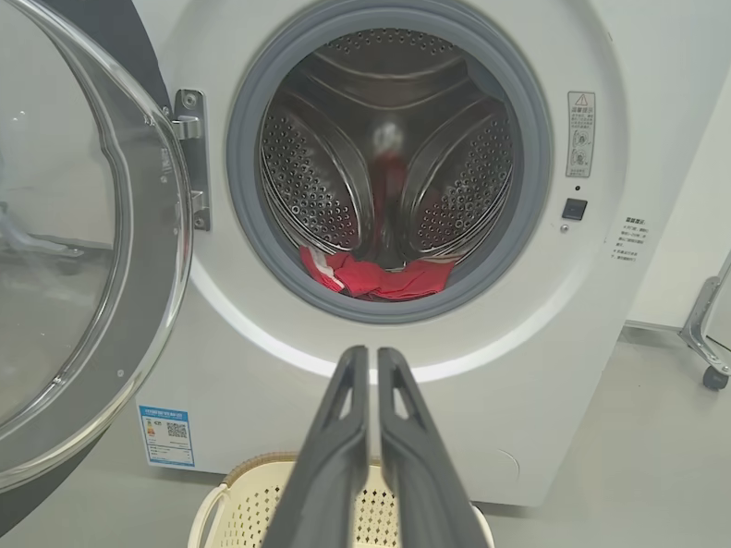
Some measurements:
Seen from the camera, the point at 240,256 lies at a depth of 500 millimeters.
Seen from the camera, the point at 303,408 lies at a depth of 555 millimeters.
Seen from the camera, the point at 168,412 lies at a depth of 571 millimeters.
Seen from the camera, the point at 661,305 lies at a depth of 1113 millimeters.
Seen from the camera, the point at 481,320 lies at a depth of 517 millimeters.
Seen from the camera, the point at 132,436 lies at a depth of 690 millimeters.
